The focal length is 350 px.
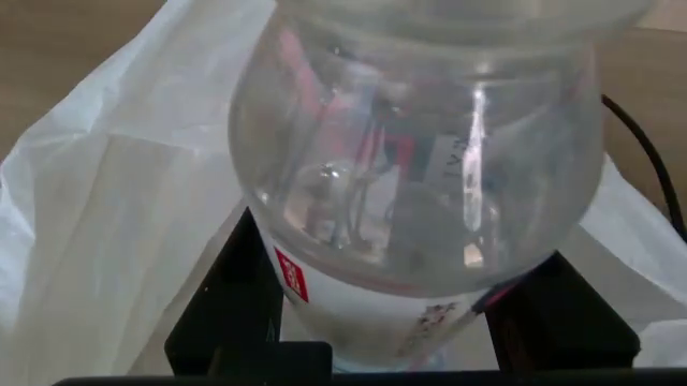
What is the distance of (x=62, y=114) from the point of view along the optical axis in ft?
0.516

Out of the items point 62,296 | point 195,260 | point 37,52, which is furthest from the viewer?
point 37,52

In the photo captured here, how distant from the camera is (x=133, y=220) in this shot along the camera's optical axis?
0.581 feet

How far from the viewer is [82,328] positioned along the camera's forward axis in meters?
0.166

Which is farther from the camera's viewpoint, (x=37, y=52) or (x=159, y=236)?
(x=37, y=52)

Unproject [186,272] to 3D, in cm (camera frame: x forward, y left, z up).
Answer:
(19.6, 8.6, -4.6)

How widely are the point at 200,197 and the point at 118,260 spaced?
0.164 ft

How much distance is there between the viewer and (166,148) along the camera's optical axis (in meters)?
0.184

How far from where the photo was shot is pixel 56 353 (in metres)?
0.162

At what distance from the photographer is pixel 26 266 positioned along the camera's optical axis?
0.497ft

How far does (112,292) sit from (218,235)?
5.9 cm

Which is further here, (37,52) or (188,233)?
(37,52)

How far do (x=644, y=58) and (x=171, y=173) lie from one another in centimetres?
36.0

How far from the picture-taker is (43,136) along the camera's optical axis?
15.5 cm

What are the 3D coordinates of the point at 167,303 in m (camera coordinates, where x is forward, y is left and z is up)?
(0.189, 0.093, -0.061)

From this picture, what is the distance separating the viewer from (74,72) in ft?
1.060

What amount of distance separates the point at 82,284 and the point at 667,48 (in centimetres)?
43.6
